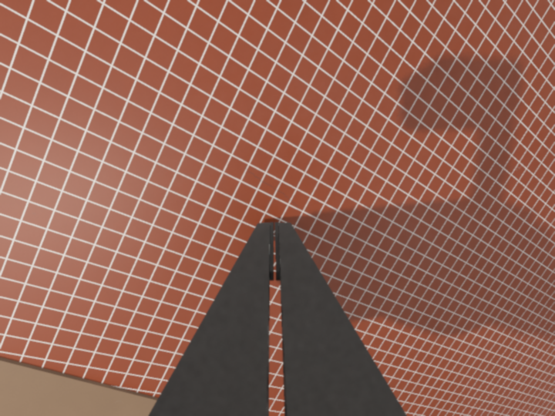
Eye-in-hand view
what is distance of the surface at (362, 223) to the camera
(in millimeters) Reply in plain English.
The camera sees the surface at (362, 223) at a depth of 128mm.
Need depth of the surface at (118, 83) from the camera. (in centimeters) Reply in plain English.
Looking through the camera, the surface at (118, 83) is about 8.8cm away.
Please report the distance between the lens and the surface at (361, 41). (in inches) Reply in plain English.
Relative to the camera, the surface at (361, 41) sits at a depth of 4.1in.
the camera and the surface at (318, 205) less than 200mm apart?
yes
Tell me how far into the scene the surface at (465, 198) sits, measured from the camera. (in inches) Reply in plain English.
The distance between the lens and the surface at (465, 198) is 5.6in.
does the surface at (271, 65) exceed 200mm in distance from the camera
no
